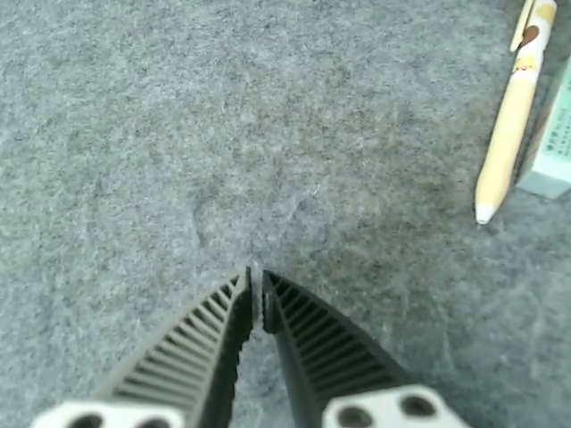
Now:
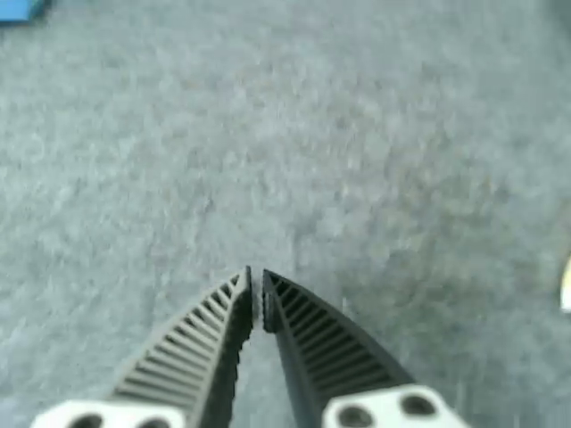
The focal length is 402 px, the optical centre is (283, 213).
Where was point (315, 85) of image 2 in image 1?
[197, 35]
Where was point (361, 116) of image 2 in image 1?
[252, 61]
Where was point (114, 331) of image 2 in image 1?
[13, 349]
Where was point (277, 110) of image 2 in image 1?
[159, 70]
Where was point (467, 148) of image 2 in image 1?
[367, 76]
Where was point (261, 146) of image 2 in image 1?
[148, 114]
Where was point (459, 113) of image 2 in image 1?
[355, 40]
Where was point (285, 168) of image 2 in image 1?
[176, 133]
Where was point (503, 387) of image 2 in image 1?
[431, 320]
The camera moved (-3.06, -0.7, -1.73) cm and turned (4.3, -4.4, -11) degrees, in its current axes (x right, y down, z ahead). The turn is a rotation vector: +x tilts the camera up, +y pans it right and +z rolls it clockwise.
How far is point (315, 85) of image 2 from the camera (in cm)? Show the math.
Match in image 1: (197, 35)
Lens distortion: small
With the camera's turn undone = (197, 35) rotated by (-4.3, 4.4, 11) degrees = (262, 62)
Shift in x = 262 - 315 = -53 px
Pixels from centre = 262 - 283 = -21 px
Depth = (focal length * move right - pixels from centre * move ahead) / shift = (402 * (-3.06) - (-21) * (-1.73)) / (-53) = (-1230.12 - 36.33) / (-53) = -1266.45 / (-53) = 23.9 cm
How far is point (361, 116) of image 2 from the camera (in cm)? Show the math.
Match in image 1: (252, 61)
Lens distortion: small
With the camera's turn undone = (252, 61) rotated by (-4.3, 4.4, 11) degrees = (309, 94)
Shift in x = 309 - 361 = -52 px
Pixels from centre = 309 - 283 = 26 px
Depth = (focal length * move right - pixels from centre * move ahead) / shift = (402 * (-3.06) - 26 * (-1.73)) / (-52) = (-1230.12 - (-44.98)) / (-52) = -1185.14 / (-52) = 22.8 cm
